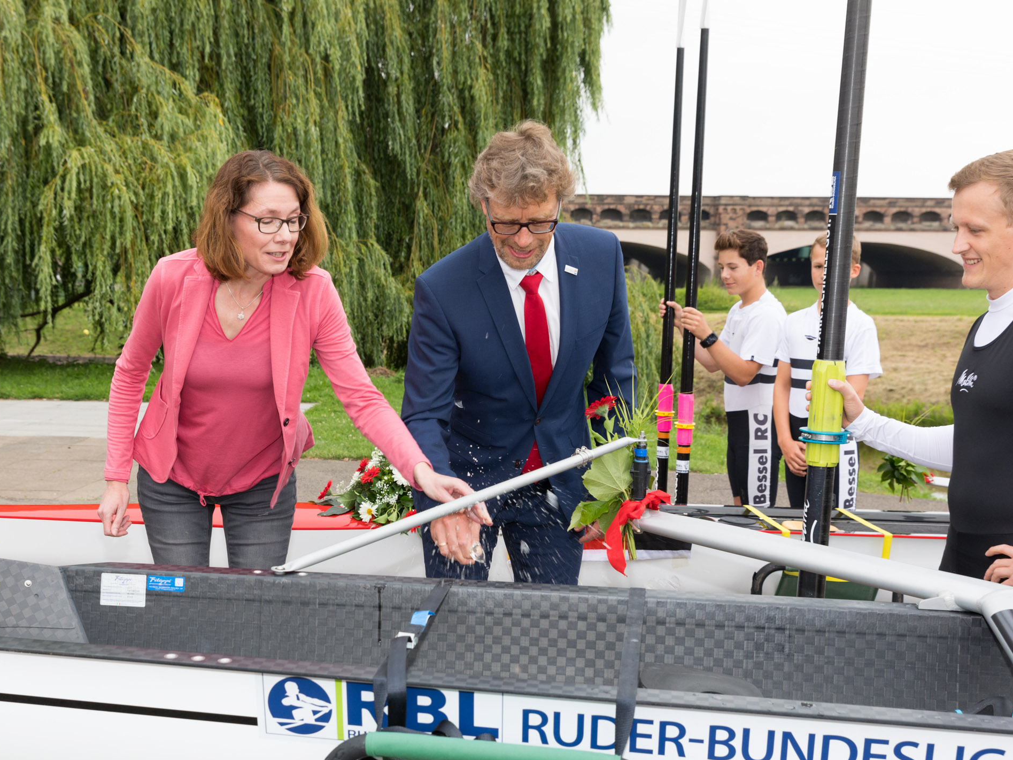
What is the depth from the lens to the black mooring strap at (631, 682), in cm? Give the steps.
Edge pixels: (639, 588), (619, 756)
Actual span across the line of sight ≈ 32.5 cm
Apparent span = √((639 - 619)² + (756 - 588)²) = 169 px
Focal length ≈ 1000 px
Depth = focal length · actual span / apparent span = 1000 · 32.5 / 169 = 192.3 cm
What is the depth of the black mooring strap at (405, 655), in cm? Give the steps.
Edge pixels: (443, 580), (395, 727)
Actual span across the line of sight ≈ 30.1 cm
Apparent span = √((443 - 395)² + (727 - 580)²) = 155 px
Depth = focal length · actual span / apparent span = 1000 · 30.1 / 155 = 194.2 cm
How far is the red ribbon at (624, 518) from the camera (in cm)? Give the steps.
Edge pixels: (659, 489), (611, 565)
Actual span across the line of sight ≈ 23.1 cm
Apparent span = √((659 - 611)² + (565 - 489)²) = 90 px
Depth = focal length · actual span / apparent span = 1000 · 23.1 / 90 = 256.7 cm
